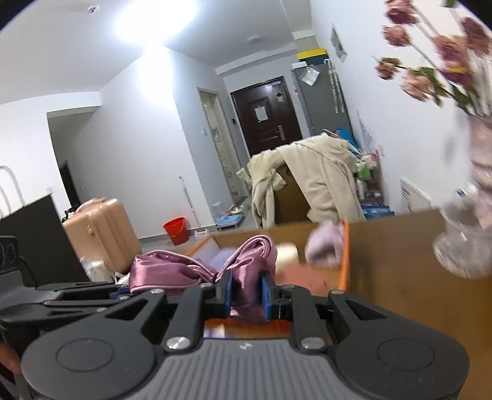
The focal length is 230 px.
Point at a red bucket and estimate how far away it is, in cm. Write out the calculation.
Position in the image: (175, 228)
Edge pixels: (172, 219), (184, 242)
Size in the image = √((184 − 172)² + (242 − 219)²) = 26 px
Real size ≈ 36.4 cm
Depth = focal length × real size ÷ size in the image = 230 × 36.4 ÷ 26 = 322.0 cm
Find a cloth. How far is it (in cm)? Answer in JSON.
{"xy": [323, 249], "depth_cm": 38.7}
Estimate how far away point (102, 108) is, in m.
2.746
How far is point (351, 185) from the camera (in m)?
0.945
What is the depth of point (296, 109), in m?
4.082
